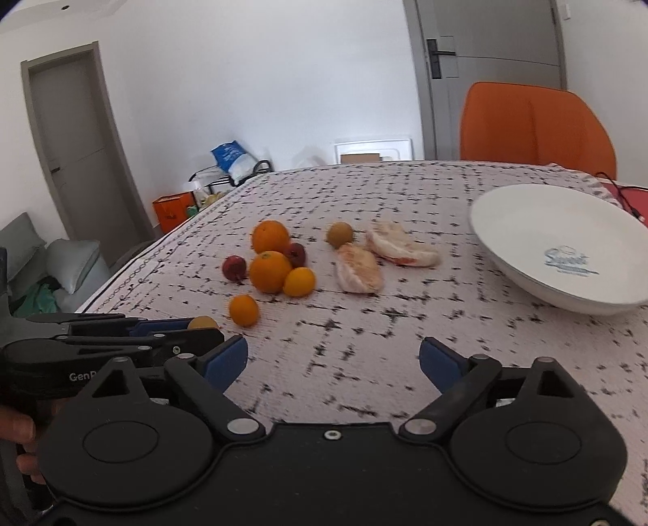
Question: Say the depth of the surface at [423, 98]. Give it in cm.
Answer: About 142.7 cm

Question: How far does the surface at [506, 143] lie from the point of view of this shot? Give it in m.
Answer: About 0.621 m

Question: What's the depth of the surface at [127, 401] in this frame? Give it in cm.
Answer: About 5.5 cm

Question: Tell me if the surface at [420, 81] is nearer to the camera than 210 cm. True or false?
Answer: True

